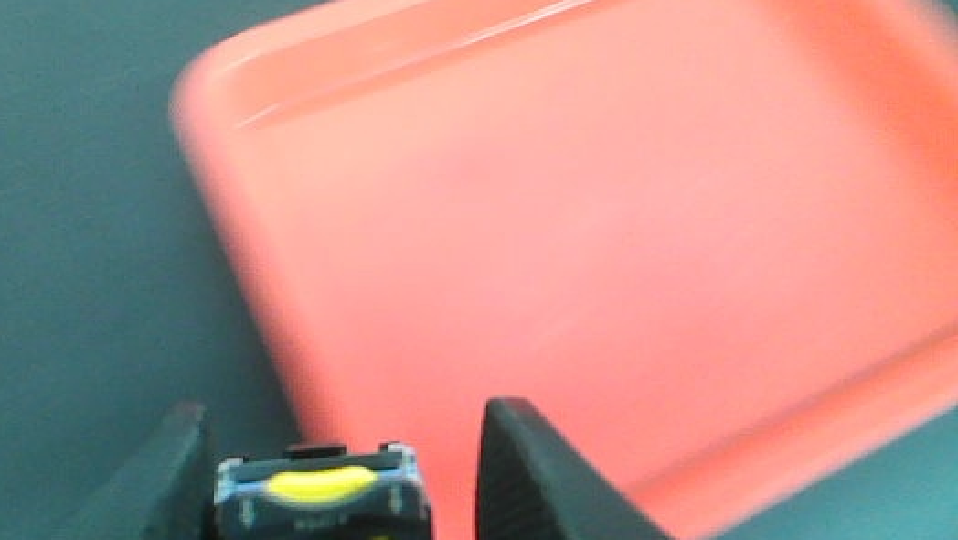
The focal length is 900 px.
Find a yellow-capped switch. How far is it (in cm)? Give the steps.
Pixel: (329, 486)
Opposite edges: (265, 491), (375, 481)
Span in pixels = √((375 - 265)² + (491 - 481)²) = 110 px
Real span ≈ 1.4 cm
Depth = focal length · real span / span in pixels = 900 · 1.4 / 110 = 11.5 cm
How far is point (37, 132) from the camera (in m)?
0.41
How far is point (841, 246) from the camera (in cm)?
41.4
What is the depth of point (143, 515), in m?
0.09
